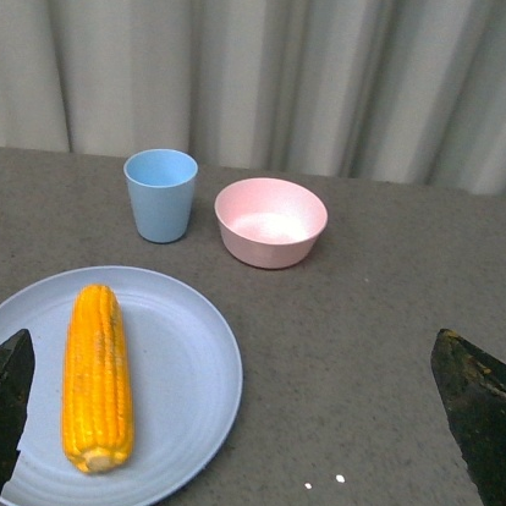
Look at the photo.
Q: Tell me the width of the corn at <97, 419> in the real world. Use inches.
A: 1.8 in
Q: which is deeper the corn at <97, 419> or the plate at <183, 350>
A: the plate
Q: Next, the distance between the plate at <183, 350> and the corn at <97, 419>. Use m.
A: 0.118 m
